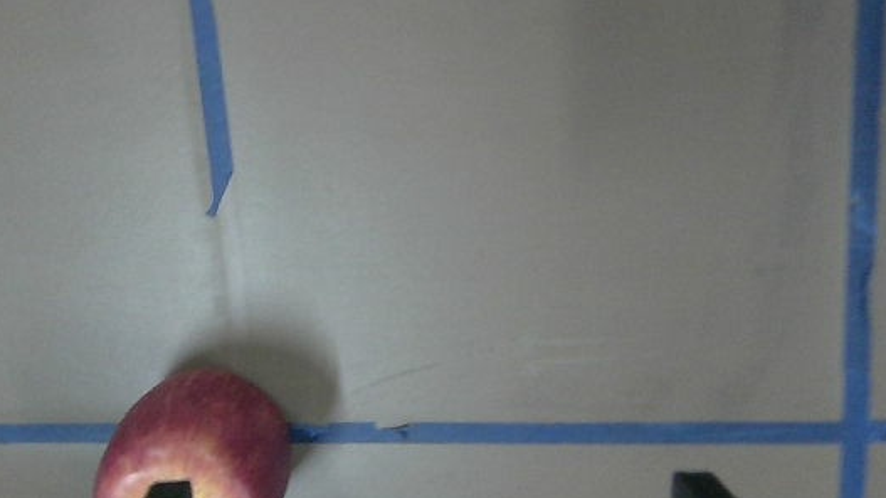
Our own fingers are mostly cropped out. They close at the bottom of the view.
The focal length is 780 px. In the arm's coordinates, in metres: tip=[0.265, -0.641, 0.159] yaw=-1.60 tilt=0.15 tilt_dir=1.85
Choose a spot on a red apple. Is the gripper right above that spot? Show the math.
Red apple: at (207, 429)
Where the gripper would land: (456, 294)
Error right in the picture ≈ -0.092 m
Error up in the picture ≈ -0.044 m
Picture right, in the arm's axes = (cos(yaw), sin(yaw)) = (cos(-1.60), sin(-1.60)) = (-0.029, -1.000)
Picture up, in the arm's axes = (-sin(yaw), cos(yaw)) = (1.000, -0.029)
Move = error right · picture right + error up · picture up = -0.092 · (-0.029, -1.000) + (-0.044) · (1.000, -0.029) = (-0.041, 0.093) m
Goal = tip + move = (0.265, -0.641) + (-0.041, 0.093) = (0.224, -0.548) m
Length of the move = √((-0.041)² + 0.093²) = 0.102 m
Lined up (within 0.02 m)? 0.102 ≥ 0.02, so no
